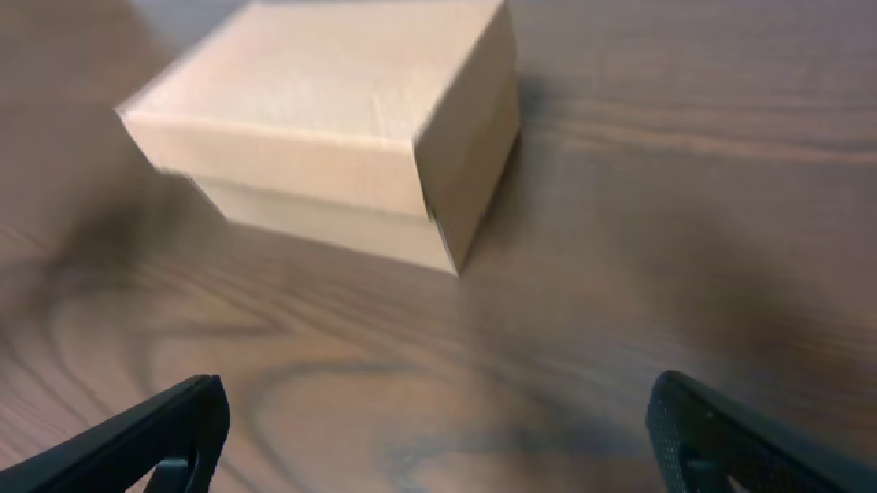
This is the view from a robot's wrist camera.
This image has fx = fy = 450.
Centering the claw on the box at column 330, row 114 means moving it 0.049 meters to the left and 0.040 meters up.
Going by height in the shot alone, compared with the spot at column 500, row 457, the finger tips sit higher.
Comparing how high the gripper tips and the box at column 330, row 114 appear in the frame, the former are lower.
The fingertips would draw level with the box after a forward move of 0.143 meters.
